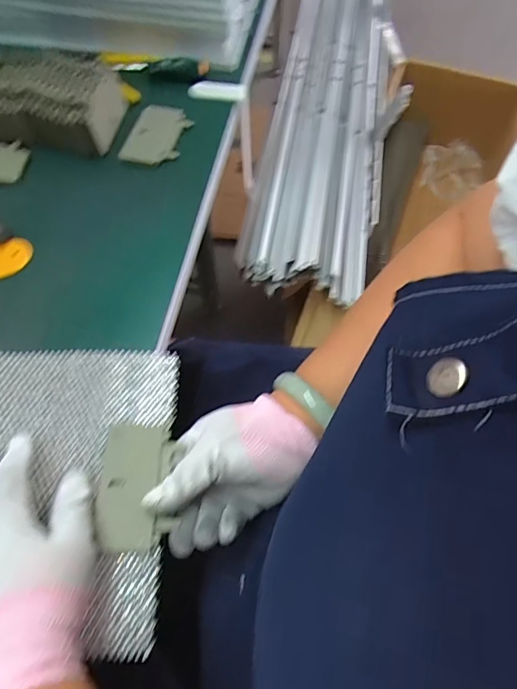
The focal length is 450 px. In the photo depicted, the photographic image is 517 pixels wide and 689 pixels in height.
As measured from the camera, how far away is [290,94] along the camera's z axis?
746 millimetres

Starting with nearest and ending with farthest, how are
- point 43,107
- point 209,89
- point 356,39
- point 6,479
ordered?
point 6,479
point 43,107
point 209,89
point 356,39

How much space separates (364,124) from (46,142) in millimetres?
498

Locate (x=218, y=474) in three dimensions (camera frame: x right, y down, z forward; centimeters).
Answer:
(-2.7, 8.7, 30.0)

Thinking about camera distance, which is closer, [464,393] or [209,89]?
[464,393]

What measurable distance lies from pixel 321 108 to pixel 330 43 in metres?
0.177

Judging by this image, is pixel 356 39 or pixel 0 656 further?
pixel 356 39

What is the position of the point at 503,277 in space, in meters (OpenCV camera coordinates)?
(0.097, -0.027, 0.178)

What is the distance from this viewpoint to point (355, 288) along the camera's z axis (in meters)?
0.587

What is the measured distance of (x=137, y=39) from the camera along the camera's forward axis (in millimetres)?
546

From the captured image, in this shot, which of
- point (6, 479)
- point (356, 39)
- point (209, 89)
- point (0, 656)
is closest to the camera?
point (0, 656)

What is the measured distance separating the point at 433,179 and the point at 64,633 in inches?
38.36

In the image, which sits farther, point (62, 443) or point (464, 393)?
point (62, 443)

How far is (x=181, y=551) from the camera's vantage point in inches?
11.70

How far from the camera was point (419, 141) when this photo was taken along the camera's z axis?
1073 mm

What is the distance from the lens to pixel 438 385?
0.170 metres

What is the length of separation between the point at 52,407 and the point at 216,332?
2.767ft

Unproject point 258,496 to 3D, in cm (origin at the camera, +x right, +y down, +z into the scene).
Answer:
(0.0, 10.9, 32.2)

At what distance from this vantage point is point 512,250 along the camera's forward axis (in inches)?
8.79

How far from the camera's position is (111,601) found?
28.3cm

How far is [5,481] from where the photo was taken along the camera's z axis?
11.00 inches

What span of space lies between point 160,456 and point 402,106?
61.4 cm

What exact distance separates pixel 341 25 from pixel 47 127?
2.107 feet
